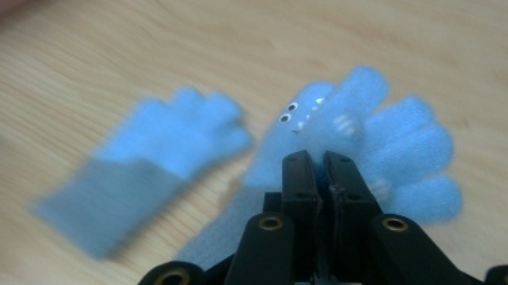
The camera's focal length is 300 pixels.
The fuzzy blue glove at pixel x=178, y=136 sits 19.3 centimetres from the camera.
Taking its longest dimension, the fuzzy blue glove at pixel x=178, y=136 measures about 12.9 centimetres.
